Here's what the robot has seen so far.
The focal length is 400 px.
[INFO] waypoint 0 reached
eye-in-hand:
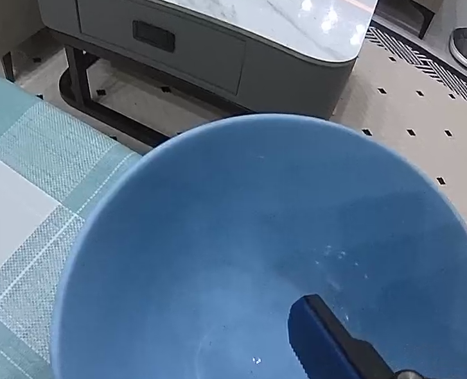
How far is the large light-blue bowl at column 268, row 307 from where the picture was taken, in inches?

Depth: 7.5 inches.

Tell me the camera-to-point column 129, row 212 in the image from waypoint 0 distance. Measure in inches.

Estimated at 5.4 inches.

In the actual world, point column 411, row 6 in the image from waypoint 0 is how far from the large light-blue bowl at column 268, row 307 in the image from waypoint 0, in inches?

58.6 inches

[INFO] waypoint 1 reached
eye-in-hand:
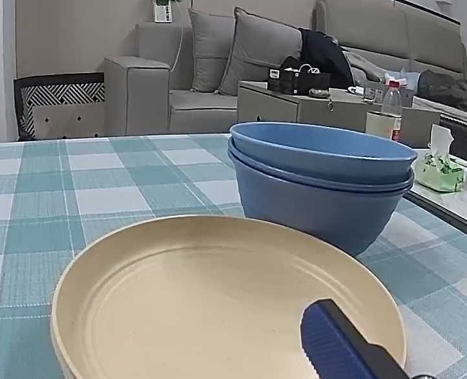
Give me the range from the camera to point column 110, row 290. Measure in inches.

Its depth is about 9.1 inches.

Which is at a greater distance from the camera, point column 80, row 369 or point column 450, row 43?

Point column 450, row 43, by depth.

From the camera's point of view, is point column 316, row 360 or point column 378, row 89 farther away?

Point column 378, row 89, it's more distant.

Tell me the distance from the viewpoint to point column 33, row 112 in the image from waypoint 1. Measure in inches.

Around 79.8 inches.

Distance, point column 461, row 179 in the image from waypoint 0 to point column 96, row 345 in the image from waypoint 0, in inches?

They're about 41.0 inches apart.

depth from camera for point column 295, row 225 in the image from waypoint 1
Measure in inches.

Depth: 11.6 inches.

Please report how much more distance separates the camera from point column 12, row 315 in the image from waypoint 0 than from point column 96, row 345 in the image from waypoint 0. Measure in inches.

About 2.4 inches further away.

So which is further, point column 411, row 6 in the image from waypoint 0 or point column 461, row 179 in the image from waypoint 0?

That's point column 411, row 6 in the image from waypoint 0.

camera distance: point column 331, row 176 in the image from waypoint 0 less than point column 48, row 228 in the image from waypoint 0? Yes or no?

yes

